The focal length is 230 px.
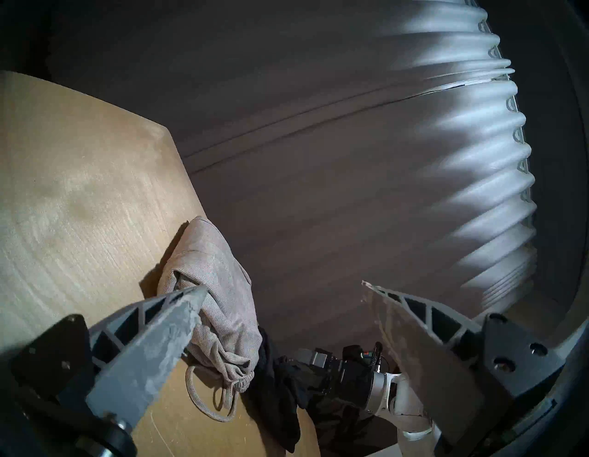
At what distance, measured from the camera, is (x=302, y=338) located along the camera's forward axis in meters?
1.305

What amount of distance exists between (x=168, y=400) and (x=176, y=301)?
22.5 cm

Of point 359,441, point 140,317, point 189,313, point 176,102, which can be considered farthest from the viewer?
point 359,441

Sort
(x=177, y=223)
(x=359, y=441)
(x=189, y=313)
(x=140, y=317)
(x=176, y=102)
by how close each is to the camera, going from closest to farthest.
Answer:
(x=140, y=317) → (x=189, y=313) → (x=177, y=223) → (x=176, y=102) → (x=359, y=441)

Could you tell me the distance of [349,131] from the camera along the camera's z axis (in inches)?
42.83

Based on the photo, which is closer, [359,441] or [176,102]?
[176,102]

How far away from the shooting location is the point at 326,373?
1.232 ft

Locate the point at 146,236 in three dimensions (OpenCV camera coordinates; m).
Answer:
(-0.204, 0.014, 0.306)

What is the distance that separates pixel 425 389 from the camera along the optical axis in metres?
0.064

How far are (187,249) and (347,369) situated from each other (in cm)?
35.0

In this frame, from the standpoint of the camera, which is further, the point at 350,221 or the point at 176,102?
the point at 350,221

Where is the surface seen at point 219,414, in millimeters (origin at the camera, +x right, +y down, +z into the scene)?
(-103, 276, 290)

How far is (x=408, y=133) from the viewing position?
44.61 inches

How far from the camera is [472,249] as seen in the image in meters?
1.361

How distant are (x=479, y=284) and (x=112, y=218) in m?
2.040

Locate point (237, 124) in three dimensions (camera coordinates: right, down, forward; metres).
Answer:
(-0.235, -0.468, 0.998)

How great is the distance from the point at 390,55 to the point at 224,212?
1.166 meters

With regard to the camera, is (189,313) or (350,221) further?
(350,221)

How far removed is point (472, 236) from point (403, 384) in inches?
56.17

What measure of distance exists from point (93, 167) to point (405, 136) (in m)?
1.312

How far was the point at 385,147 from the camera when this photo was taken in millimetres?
1135

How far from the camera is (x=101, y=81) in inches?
33.44

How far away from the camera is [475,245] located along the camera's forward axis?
4.457 ft
